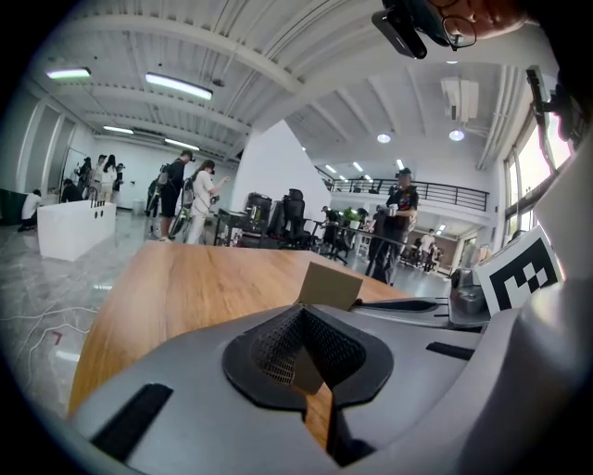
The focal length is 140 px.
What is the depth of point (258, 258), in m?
0.620
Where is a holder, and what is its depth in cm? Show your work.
Pixel: (328, 284)
Edges: (303, 282), (356, 297)
Size in pixels = sqrt((356 - 303)**2 + (297 - 282)**2) = 55 px
Physical size ~ 7.7 cm
Distance from the camera = focal length * physical size / size in pixels = 140 * 7.7 / 55 = 19.6 cm
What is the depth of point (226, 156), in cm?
396.4
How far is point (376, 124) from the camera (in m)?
4.502
